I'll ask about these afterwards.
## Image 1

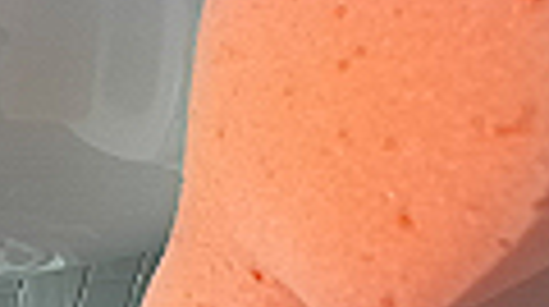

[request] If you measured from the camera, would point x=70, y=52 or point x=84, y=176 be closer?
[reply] Point x=70, y=52.
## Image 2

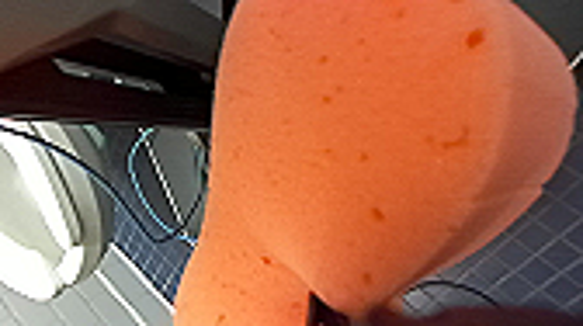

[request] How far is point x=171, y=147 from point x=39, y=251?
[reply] 33.8 centimetres.
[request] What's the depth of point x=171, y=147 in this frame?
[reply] 50.5 centimetres.
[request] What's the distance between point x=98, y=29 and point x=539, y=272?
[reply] 75.9 centimetres.
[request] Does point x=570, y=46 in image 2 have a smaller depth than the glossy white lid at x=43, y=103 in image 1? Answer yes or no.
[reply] No.
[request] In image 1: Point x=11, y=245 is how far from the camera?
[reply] 29.5 centimetres.
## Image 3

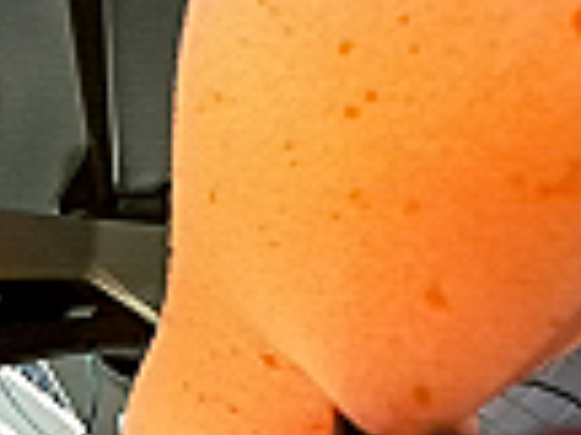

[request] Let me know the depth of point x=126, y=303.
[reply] 30.1 centimetres.
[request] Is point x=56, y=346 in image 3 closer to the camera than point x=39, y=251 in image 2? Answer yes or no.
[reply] Yes.
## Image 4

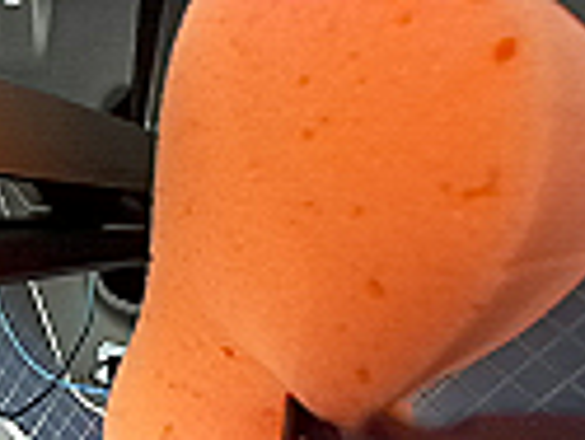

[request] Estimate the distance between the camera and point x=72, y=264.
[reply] 17.2 centimetres.
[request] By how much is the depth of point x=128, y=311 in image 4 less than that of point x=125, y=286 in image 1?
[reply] 23.5 centimetres.
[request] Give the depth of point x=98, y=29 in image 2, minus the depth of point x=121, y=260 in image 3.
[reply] -16.3 centimetres.
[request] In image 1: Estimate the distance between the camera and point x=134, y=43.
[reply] 26.6 centimetres.
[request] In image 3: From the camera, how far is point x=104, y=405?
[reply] 51.9 centimetres.
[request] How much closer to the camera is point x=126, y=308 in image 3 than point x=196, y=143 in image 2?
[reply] 17.5 centimetres.
